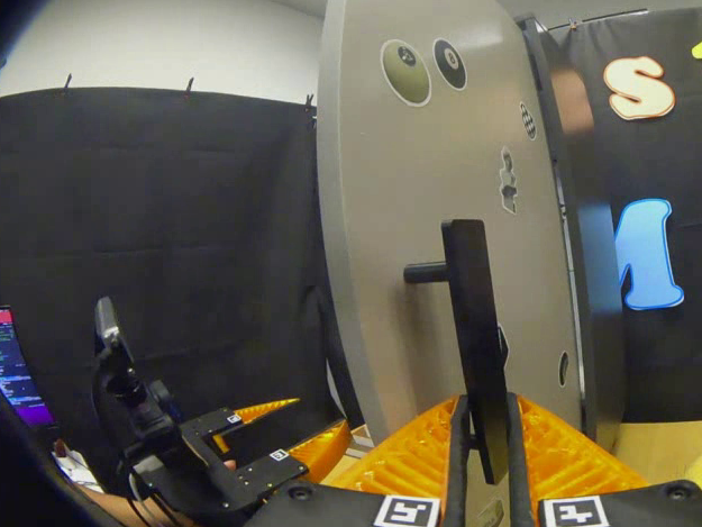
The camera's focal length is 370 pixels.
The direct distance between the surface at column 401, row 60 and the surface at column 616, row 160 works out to 78.1 centimeters.
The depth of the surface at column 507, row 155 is 21.5 centimeters.
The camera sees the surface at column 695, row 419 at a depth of 47.2 centimeters.
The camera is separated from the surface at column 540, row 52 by 32.6 centimeters.
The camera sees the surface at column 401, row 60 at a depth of 13.1 centimeters.
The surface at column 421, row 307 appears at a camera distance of 12.8 centimeters.
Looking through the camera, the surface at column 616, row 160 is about 62.7 centimeters away.
